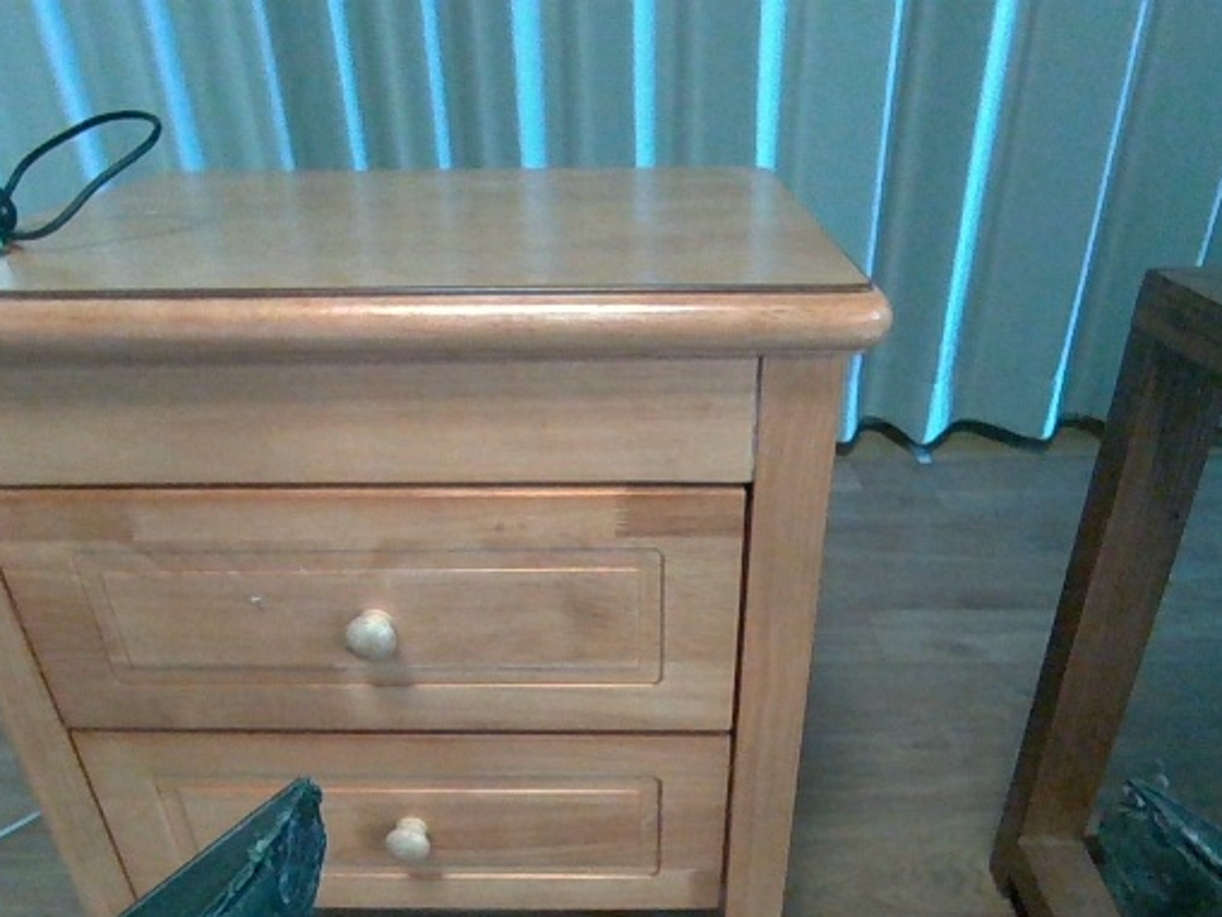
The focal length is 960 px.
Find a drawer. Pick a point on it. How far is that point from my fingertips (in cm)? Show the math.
Where the fingertips would meet: pixel (693, 802), depth ≈ 10.0 cm
Drawer: pixel (534, 822), depth ≈ 56.3 cm
Ahead = object depth - fingertip depth = 56.3 - 10.0 = 46.3 cm
Right of the fingertips ≈ -5.7 cm
Down from the fingertips ≈ 11.6 cm
Total distance = √(ahead² + right² + down²) = √(46.3² + (-5.7)² + 11.6²) = 48.1 cm
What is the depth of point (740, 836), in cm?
56.8
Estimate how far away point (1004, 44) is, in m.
1.196
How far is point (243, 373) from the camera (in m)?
0.420
